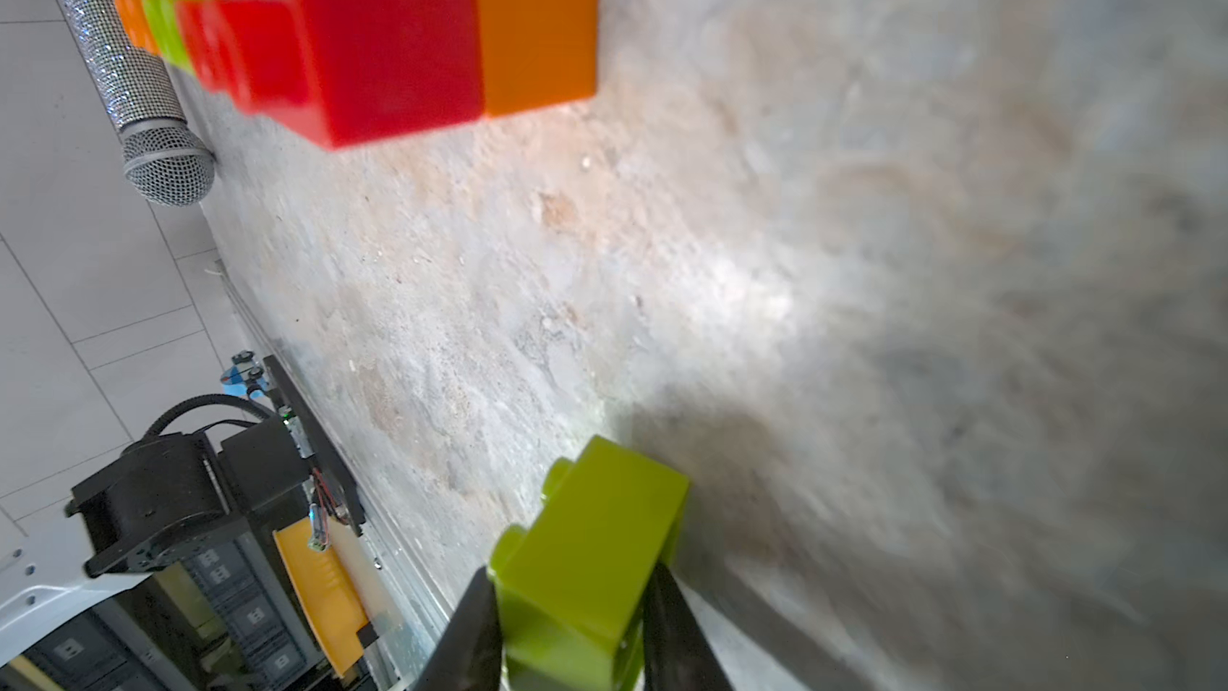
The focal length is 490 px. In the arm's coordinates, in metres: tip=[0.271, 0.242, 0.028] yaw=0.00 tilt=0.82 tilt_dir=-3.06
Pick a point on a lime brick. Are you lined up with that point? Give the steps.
Lime brick: pixel (589, 562)
Spot straight below the gripper: (631, 525)
Offset right in the picture ≈ 0.009 m, after correcting for the viewing angle (in raw pixels, the point is left of the landing spot)
Offset up in the picture ≈ 0.019 m, after correcting for the viewing angle (in raw pixels, the point is below the landing spot)
Picture right, in the arm's axes = (cos(yaw), sin(yaw)) = (cos(0.00), sin(0.00)) = (1.000, 0.000)
Picture up, in the arm's axes = (-sin(yaw), cos(yaw)) = (0.000, 1.000)
Move = offset right × picture right + offset up × picture up = 0.009 × (1.000, 0.000) + 0.019 × (0.000, 1.000) = (0.009, 0.019) m
New position = tip + move = (0.271, 0.242) + (0.009, 0.019) = (0.280, 0.261) m
Distance to move = √(0.009² + 0.019²) = 0.021 m
Lined up (within 0.02 m)? 0.021 ≥ 0.02, so no
